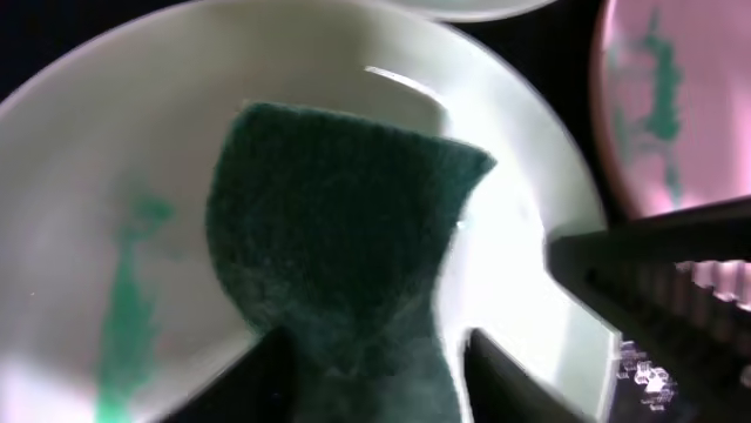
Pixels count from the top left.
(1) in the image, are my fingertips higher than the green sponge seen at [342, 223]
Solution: no
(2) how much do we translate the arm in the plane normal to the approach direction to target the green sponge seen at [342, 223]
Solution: 0.7 centimeters to the left / 3.2 centimeters up
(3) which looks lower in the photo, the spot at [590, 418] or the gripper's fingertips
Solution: the spot at [590, 418]
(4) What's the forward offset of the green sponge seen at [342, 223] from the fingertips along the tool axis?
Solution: 0.5 centimeters
